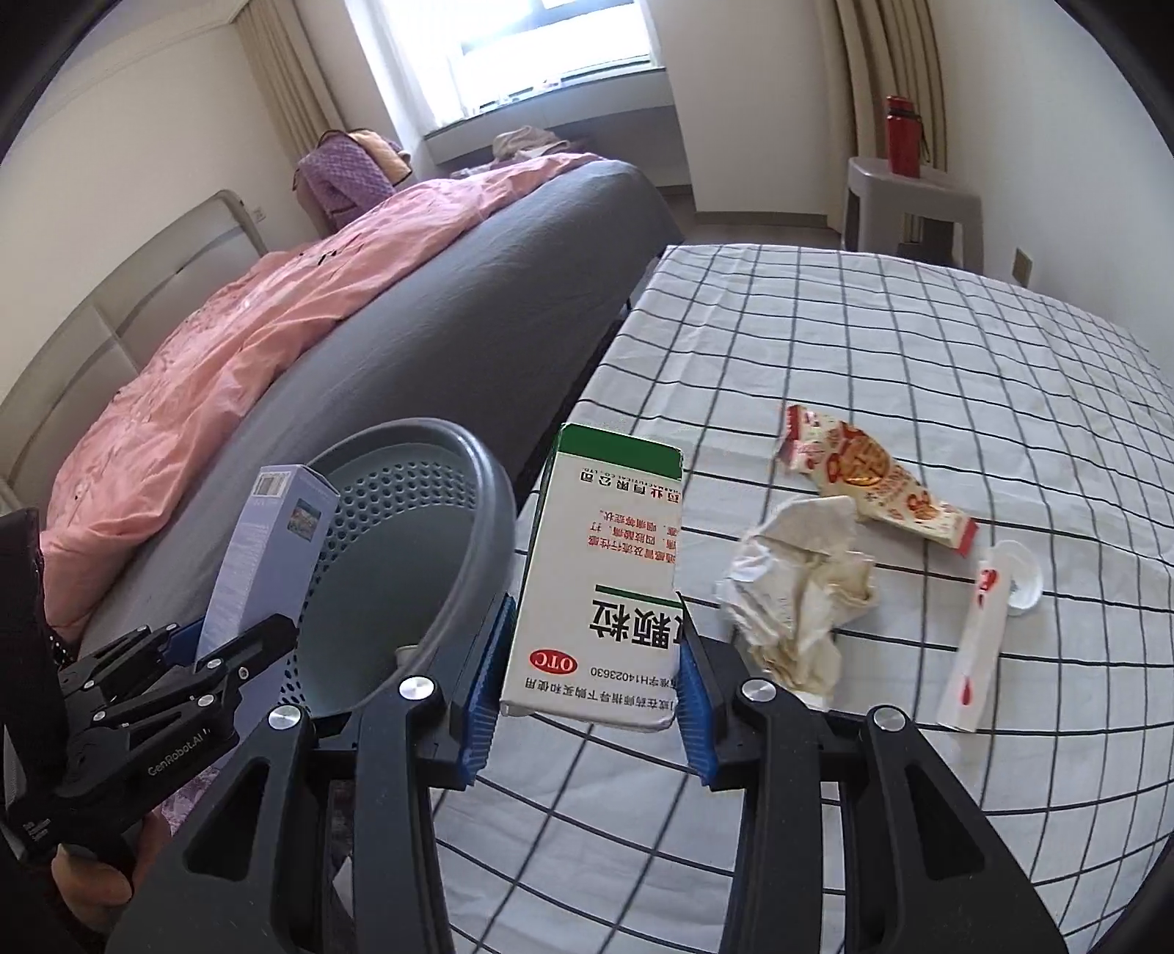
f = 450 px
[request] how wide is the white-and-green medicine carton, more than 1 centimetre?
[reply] yes
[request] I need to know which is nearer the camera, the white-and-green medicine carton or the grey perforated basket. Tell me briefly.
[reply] The white-and-green medicine carton, I think.
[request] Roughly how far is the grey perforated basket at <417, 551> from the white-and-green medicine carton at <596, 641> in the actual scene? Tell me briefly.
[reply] Around 37.6 centimetres, point to point.
